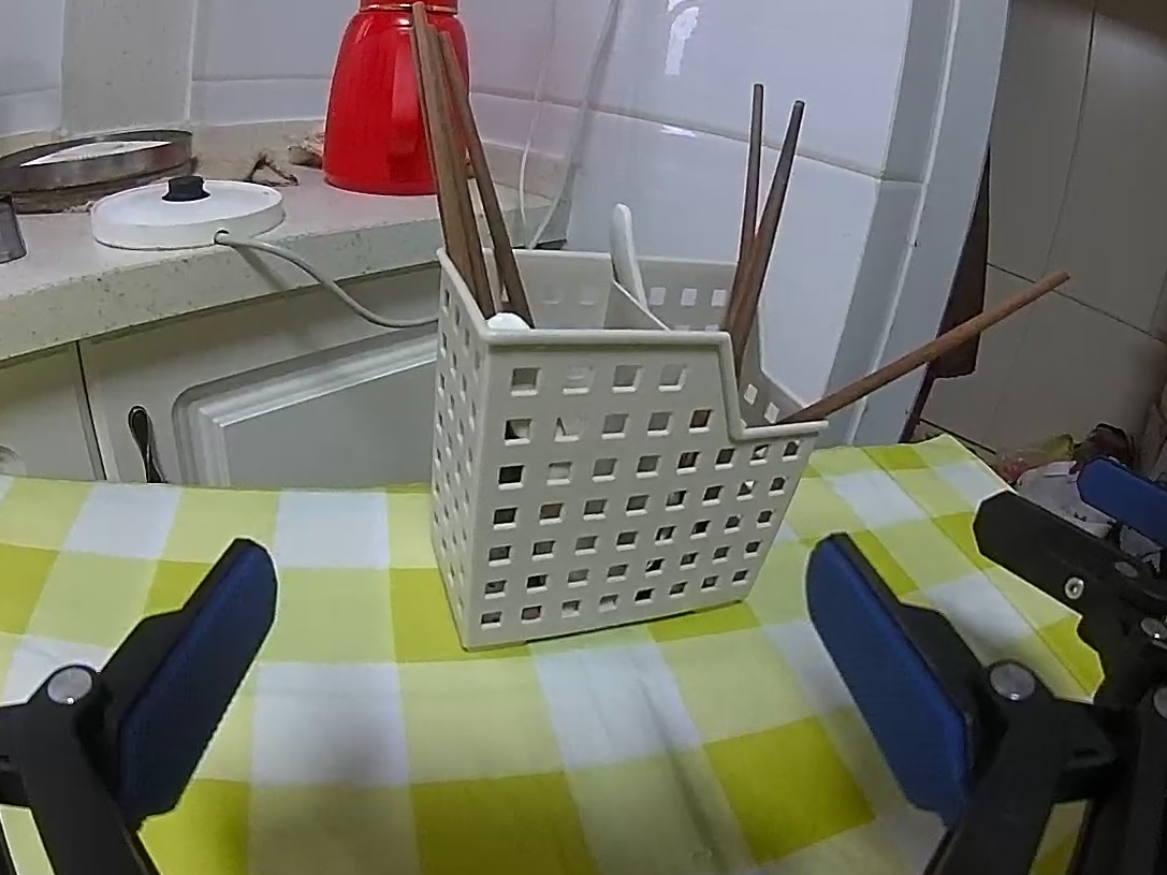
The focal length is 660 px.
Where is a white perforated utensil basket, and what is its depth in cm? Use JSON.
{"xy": [607, 481], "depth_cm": 22.9}
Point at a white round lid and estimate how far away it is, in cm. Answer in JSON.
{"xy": [177, 215], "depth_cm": 39.0}
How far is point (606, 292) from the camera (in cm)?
28.2
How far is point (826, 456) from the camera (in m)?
0.443
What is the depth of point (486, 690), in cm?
23.9
